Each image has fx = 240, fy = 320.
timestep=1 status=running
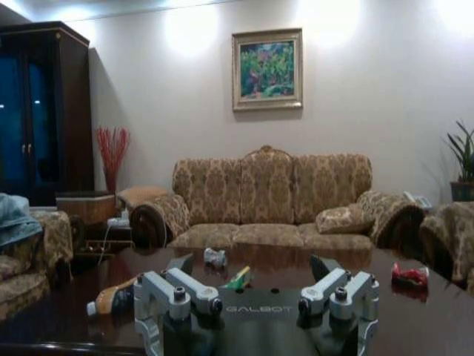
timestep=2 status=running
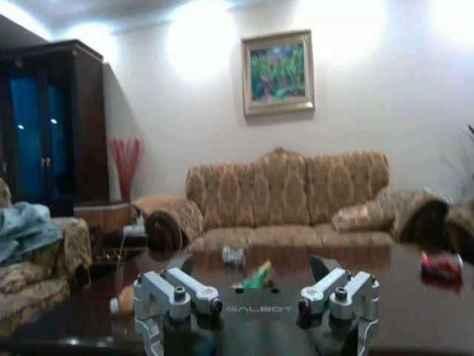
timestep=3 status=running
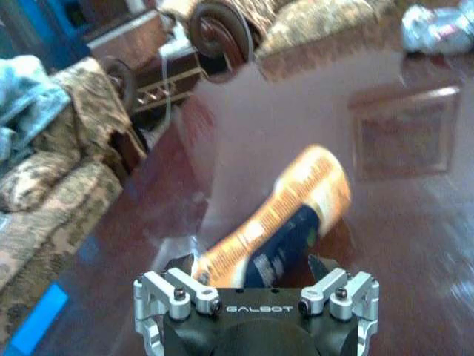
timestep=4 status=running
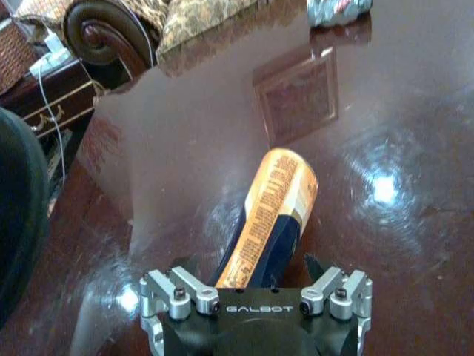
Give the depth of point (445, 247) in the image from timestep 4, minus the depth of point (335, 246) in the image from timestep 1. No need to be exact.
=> -1.6 meters
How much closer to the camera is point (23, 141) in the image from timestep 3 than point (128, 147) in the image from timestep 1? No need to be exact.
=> 2.1 meters
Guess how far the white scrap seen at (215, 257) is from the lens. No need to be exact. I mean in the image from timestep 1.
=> 1.2 meters
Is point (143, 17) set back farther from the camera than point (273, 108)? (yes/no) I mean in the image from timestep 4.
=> Yes
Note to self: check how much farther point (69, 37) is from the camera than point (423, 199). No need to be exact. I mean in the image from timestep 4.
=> 0.8 meters
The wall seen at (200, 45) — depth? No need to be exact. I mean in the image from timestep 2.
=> 2.9 meters
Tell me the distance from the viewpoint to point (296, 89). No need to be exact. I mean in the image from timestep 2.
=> 2.8 meters
